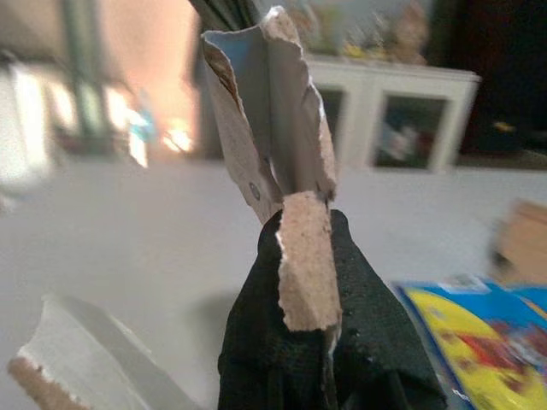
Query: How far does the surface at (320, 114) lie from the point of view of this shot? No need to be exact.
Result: 8 centimeters.
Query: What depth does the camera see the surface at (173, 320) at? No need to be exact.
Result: 24 centimeters.
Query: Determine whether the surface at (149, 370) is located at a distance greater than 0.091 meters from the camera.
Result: Yes.
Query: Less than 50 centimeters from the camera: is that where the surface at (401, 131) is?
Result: No.
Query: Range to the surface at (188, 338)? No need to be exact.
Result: 22 centimeters.
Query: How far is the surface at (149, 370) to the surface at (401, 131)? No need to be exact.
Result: 108 centimeters.
